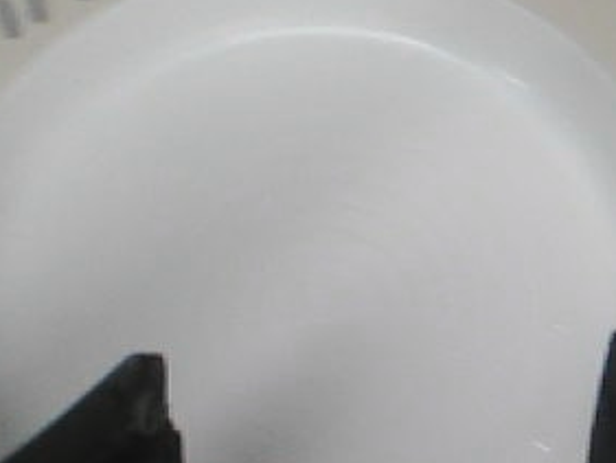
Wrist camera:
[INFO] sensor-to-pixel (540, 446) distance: 26 cm
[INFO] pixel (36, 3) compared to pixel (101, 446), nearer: pixel (101, 446)
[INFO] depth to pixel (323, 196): 27 cm
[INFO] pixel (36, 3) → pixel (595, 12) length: 15 cm
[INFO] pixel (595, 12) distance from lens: 30 cm
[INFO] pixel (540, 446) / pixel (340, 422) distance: 5 cm
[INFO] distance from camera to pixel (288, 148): 27 cm
